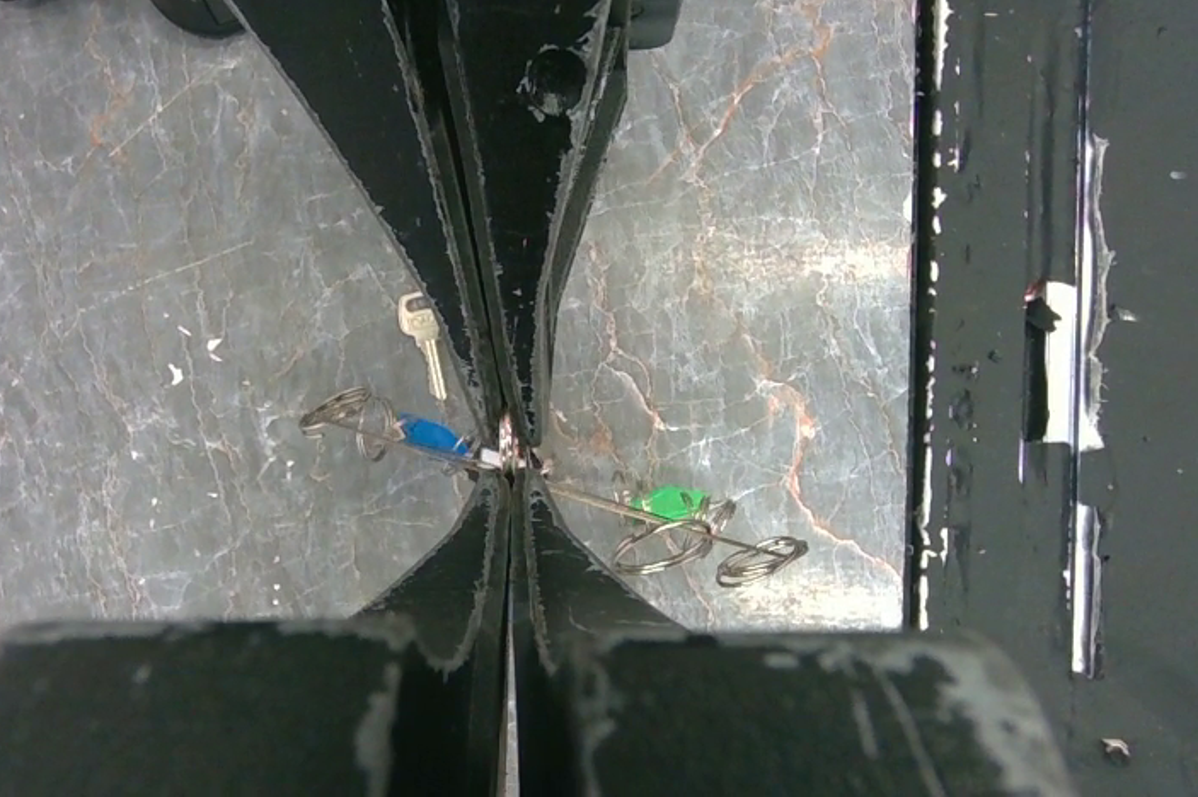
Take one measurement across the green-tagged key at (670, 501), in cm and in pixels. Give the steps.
Actual span ≈ 2.7 cm
Endpoints: (641, 495), (699, 508)
Span in the image = sqrt((699 - 641)^2 + (508 - 495)^2) = 59 px
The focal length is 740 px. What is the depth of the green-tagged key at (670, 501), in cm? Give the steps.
Depth = focal length * actual span / span in the image = 740 * 2.7 / 59 = 33.9 cm
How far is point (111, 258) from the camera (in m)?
0.38
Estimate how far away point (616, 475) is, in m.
0.34
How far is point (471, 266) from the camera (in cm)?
11.6
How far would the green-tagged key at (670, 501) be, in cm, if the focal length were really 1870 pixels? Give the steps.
Depth = focal length * actual span / span in the image = 1870 * 2.7 / 59 = 85.6 cm
